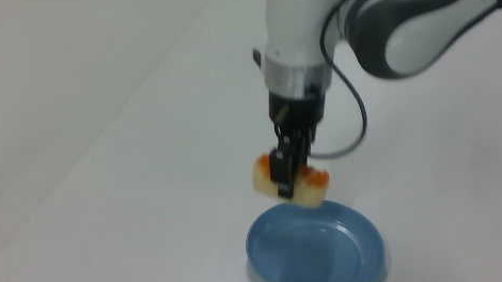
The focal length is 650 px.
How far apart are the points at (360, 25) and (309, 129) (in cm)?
18.1
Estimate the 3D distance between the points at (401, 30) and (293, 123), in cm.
20.7
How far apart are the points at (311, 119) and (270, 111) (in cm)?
5.5
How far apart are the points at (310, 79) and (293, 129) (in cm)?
8.1
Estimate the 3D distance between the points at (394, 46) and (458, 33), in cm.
8.1
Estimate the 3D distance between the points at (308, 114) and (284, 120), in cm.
3.1
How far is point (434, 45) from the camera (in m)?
0.699
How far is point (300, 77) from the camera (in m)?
0.794
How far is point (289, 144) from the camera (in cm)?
85.8
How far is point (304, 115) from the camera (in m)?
0.835
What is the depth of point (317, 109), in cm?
84.0
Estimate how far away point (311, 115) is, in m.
0.839
